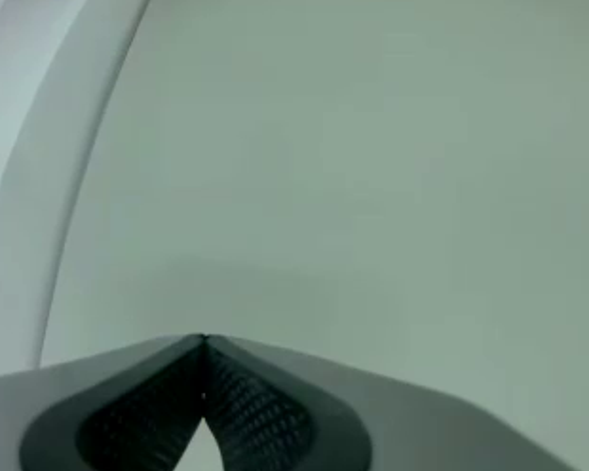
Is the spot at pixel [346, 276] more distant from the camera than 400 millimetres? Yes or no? Yes.
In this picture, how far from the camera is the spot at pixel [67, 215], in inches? 22.9 inches.
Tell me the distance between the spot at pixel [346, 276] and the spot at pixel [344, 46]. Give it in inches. 19.9 inches.
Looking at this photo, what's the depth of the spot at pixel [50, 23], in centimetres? 54.9 centimetres.
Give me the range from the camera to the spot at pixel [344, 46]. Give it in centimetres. 59.7 centimetres.
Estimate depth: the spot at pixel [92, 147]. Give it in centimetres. 62.6 centimetres.
